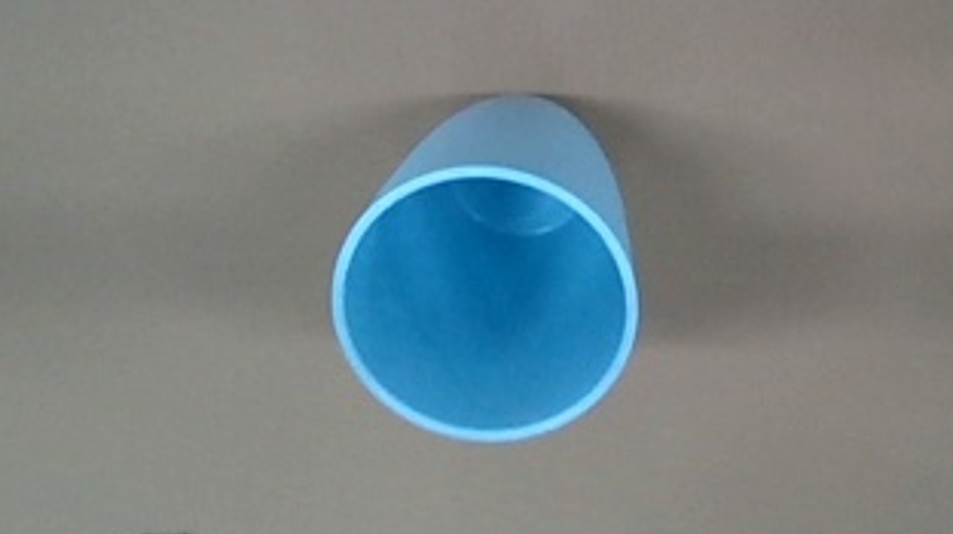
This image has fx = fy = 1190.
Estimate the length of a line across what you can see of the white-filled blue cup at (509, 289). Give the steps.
Real size ≈ 7.9 cm
Endpoints: (394, 174), (610, 390)
Size in the image = sqrt((610 - 394)^2 + (390 - 174)^2) = 305 px
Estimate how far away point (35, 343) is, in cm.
43.3
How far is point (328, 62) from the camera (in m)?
0.39
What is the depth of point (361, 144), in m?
0.40
